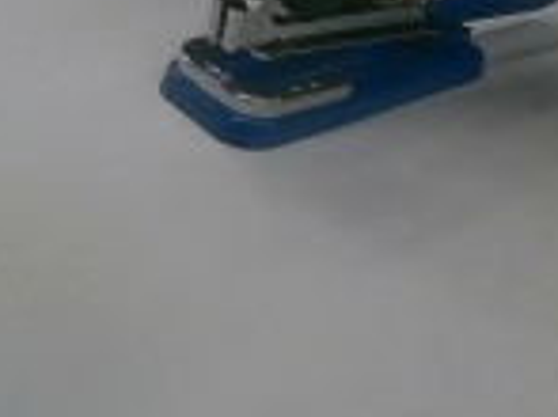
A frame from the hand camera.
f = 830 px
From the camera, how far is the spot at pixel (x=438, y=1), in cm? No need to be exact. about 35 centimetres
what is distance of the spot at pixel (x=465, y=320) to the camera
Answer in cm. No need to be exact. about 24 centimetres
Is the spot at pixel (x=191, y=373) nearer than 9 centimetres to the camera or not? no
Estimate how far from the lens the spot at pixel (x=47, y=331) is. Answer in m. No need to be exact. about 0.20 metres
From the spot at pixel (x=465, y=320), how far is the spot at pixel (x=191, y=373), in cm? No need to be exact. about 8 centimetres
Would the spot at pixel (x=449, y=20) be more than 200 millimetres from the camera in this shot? yes
